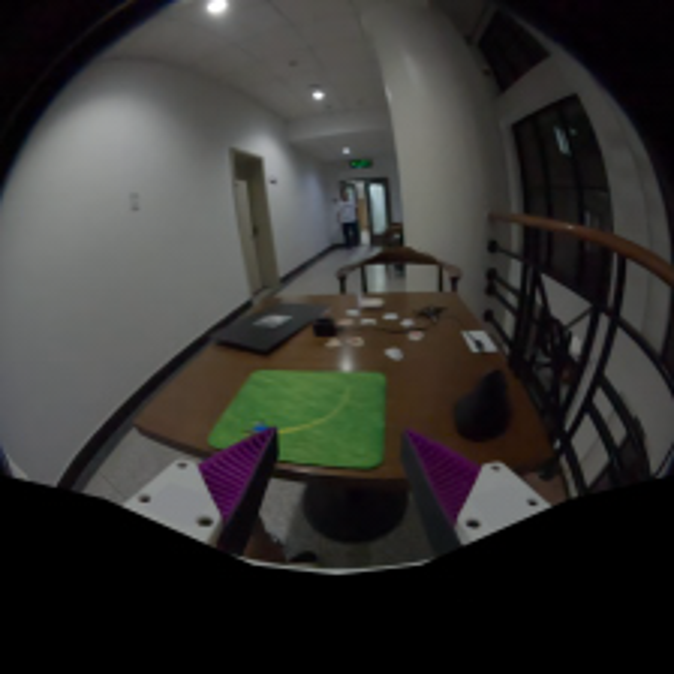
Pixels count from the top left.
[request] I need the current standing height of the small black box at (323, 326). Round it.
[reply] 3cm.
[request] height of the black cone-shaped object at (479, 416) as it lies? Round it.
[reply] 7cm.
